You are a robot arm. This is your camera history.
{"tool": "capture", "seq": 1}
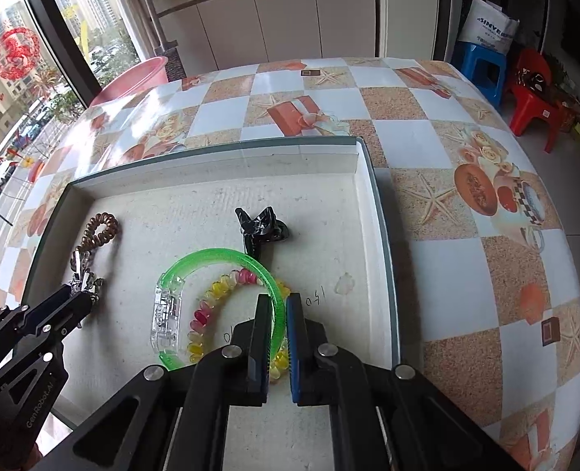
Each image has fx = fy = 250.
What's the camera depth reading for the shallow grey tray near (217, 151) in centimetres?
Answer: Around 17.2 cm.
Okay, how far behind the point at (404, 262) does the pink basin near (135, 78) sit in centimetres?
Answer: Around 67.6 cm.
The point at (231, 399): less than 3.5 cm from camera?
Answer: Nope.
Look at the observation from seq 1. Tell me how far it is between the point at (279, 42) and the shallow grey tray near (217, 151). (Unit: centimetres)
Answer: Around 126.9 cm.
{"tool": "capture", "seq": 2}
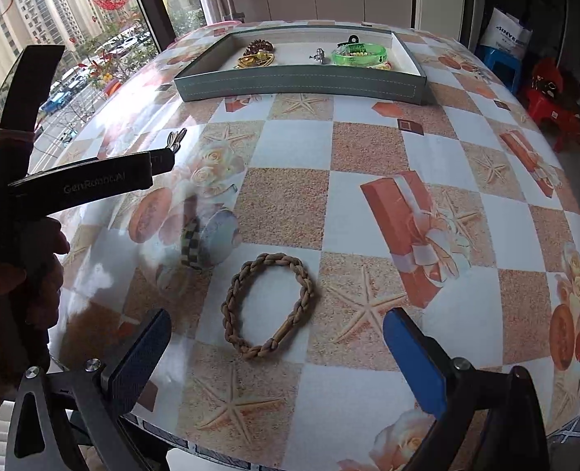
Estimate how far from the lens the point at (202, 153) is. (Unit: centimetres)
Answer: Around 21.0 cm.
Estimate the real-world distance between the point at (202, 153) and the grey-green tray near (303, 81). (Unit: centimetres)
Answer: Around 13.2 cm.
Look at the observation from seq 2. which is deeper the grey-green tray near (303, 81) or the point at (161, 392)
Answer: The grey-green tray near (303, 81).
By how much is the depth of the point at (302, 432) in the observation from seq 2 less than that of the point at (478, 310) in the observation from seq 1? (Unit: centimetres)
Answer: 2.4 cm.
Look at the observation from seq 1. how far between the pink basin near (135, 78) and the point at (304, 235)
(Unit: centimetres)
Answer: Around 120.7 cm.
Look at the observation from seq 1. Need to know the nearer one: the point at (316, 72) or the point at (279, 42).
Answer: The point at (316, 72).
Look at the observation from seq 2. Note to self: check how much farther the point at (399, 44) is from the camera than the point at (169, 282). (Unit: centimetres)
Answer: Around 11.8 cm.
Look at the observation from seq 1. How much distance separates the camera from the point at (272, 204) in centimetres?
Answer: Around 17.7 cm.
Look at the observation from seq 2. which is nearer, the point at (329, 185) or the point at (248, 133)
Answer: The point at (329, 185).
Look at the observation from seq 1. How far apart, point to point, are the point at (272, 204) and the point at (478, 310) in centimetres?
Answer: Around 16.1 cm.
